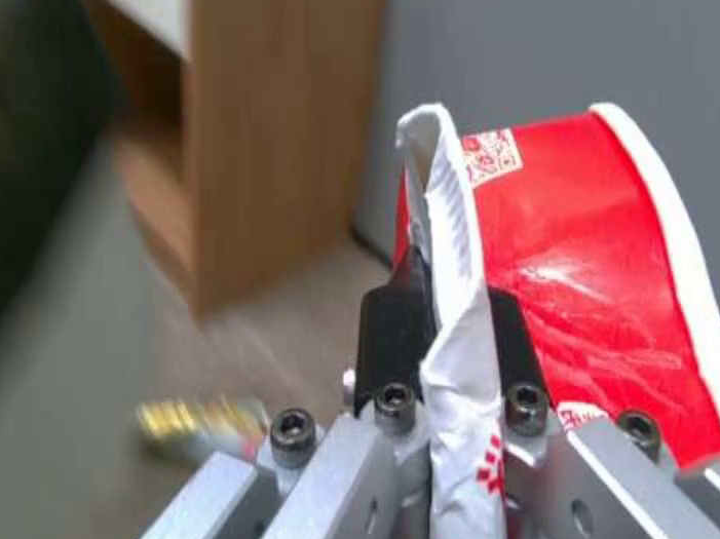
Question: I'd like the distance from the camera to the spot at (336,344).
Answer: 29.0 inches

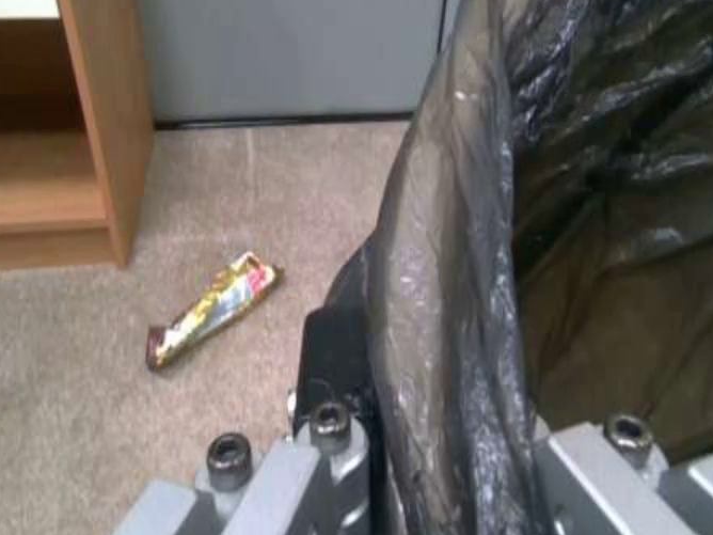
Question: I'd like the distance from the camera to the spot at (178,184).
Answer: 35.3 inches

